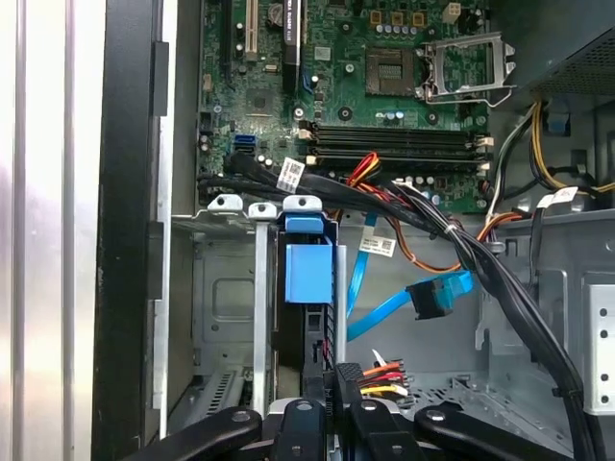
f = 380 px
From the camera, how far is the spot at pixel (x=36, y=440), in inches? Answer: approximately 12 in
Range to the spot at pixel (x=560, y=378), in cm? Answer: approximately 20 cm
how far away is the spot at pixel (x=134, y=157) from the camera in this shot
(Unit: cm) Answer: approximately 15 cm
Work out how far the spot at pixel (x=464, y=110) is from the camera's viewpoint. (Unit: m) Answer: approximately 0.33 m
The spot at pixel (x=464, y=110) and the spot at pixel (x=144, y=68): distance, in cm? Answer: approximately 27 cm
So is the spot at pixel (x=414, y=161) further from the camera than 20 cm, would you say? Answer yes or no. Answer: yes
